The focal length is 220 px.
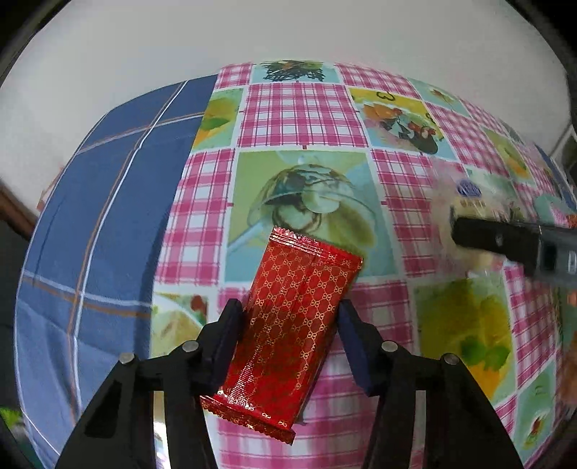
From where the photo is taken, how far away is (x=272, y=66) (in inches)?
9.27

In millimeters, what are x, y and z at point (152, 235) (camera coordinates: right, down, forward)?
(-105, -10, 149)

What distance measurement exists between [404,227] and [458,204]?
5.0 centimetres

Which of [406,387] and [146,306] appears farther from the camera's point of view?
[146,306]

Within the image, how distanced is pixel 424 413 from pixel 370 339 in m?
0.09

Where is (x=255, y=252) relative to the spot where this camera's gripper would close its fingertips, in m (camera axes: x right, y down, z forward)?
(-0.020, -0.032, 0.011)

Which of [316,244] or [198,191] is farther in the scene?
[198,191]

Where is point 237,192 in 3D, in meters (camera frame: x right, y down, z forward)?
(-0.038, -0.042, 0.162)

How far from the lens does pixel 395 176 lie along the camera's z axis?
0.17 metres

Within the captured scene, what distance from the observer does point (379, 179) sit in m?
0.17

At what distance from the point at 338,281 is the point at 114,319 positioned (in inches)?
6.21

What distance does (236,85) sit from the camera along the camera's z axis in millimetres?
223

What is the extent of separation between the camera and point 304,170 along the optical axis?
0.559 ft

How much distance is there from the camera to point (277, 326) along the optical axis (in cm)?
11.1

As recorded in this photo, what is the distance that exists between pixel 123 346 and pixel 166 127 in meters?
0.24

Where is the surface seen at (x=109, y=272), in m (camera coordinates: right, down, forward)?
(-0.142, 0.020, 0.135)

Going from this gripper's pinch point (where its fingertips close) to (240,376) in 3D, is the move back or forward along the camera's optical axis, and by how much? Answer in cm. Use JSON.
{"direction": "back", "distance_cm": 3.0}

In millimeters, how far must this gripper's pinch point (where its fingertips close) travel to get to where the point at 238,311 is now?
34

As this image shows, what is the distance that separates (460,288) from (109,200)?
0.32 meters

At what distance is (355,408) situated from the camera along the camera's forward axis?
0.10 metres

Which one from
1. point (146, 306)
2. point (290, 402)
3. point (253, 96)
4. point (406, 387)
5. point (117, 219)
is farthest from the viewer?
point (253, 96)

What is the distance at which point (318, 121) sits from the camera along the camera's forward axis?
0.637 feet

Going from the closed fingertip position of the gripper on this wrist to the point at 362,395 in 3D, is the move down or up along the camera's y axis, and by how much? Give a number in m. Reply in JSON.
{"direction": "down", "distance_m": 0.050}

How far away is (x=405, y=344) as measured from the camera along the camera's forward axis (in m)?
0.11

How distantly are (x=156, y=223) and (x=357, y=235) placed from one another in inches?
5.99

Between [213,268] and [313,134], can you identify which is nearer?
[213,268]

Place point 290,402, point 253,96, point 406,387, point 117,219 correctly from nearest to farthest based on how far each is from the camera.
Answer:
point 406,387
point 290,402
point 117,219
point 253,96
